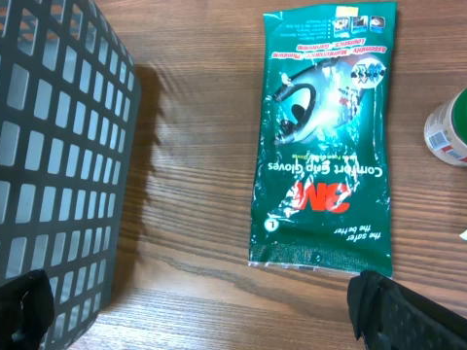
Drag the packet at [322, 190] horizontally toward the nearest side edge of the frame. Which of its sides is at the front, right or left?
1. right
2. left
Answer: 1. right
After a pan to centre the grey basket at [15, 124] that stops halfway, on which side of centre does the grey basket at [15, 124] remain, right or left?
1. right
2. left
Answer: 2. left
